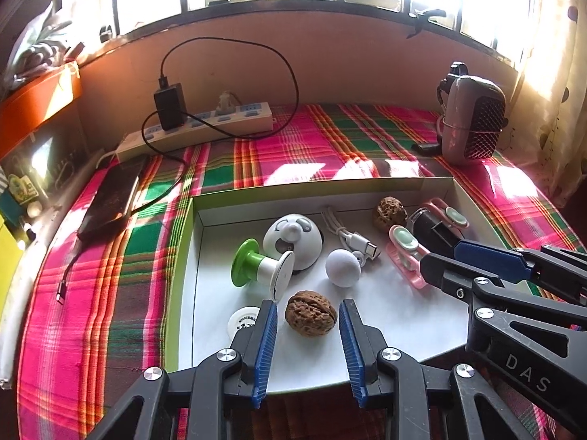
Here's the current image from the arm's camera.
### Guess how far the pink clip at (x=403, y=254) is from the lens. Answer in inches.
6.6 in

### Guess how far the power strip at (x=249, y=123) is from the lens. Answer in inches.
12.5 in

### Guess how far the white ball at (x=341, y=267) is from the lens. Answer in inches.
6.2 in

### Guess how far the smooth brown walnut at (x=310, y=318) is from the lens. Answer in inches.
5.2 in

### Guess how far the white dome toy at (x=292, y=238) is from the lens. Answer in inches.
6.7 in

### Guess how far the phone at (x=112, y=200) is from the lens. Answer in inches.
8.6 in

